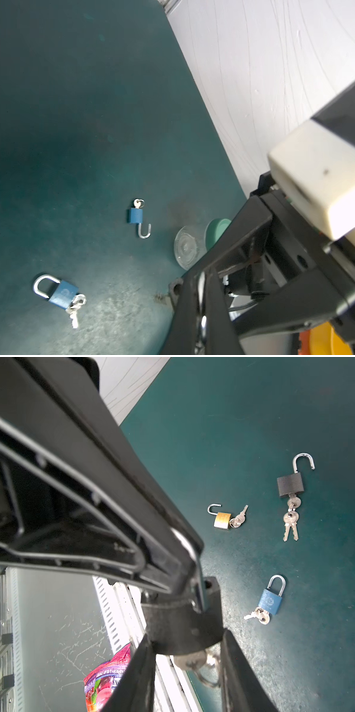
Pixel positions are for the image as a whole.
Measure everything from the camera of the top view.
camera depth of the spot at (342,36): 0.433m.
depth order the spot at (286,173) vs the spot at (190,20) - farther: The spot at (190,20).
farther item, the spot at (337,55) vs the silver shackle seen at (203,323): The spot at (337,55).
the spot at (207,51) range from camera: 0.650m.
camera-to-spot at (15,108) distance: 0.296m.
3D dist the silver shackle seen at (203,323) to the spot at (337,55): 0.635m.
